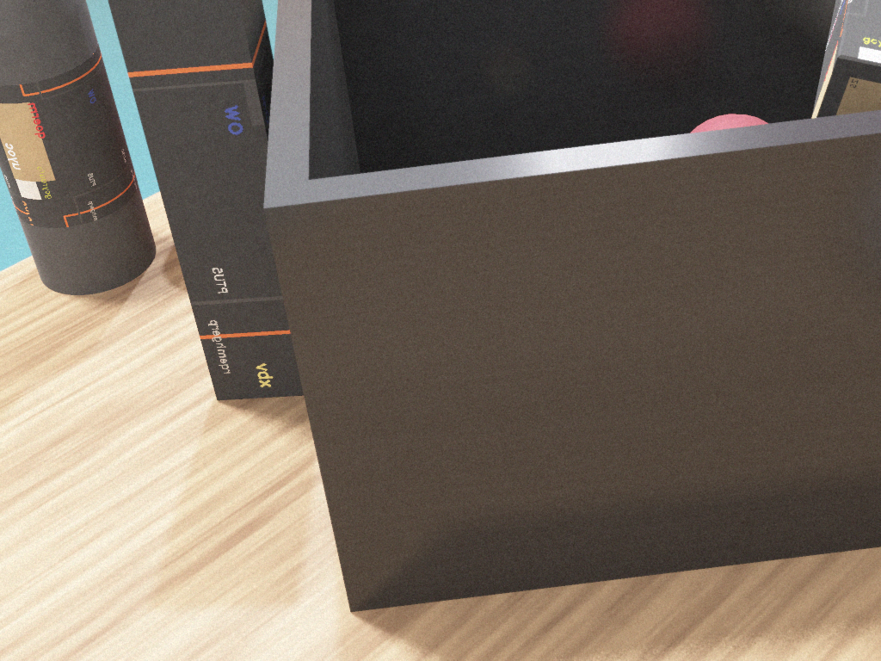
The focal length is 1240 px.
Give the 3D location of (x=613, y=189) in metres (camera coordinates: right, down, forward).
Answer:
(0.048, -0.039, 0.343)

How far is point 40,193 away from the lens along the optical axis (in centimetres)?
58.2

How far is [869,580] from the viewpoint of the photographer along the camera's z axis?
43.2cm

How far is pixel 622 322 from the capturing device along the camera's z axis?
372 millimetres

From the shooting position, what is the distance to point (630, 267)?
0.360 metres

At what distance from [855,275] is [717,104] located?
0.306 m

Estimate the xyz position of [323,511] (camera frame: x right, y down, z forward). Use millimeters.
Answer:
(-46, 71, 484)

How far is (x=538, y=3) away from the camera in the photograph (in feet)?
2.012

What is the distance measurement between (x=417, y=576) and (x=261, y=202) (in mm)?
155

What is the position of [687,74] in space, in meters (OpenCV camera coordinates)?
(0.128, -0.132, 0.643)

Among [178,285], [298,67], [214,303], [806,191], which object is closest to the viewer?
[806,191]

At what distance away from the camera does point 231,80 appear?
44.7cm

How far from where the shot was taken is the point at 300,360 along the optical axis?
14.62 inches

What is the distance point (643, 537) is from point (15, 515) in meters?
0.250

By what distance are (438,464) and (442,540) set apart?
36 millimetres

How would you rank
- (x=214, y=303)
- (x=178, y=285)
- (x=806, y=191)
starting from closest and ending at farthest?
(x=806, y=191) < (x=214, y=303) < (x=178, y=285)

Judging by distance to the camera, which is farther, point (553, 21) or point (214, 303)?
point (553, 21)

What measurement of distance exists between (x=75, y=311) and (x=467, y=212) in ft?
1.060

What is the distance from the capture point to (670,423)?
39.8 cm

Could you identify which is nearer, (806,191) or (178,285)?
(806,191)

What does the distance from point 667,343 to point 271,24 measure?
2951 millimetres

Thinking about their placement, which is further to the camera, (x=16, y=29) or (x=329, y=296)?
(x=16, y=29)

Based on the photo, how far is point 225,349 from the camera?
0.524 m
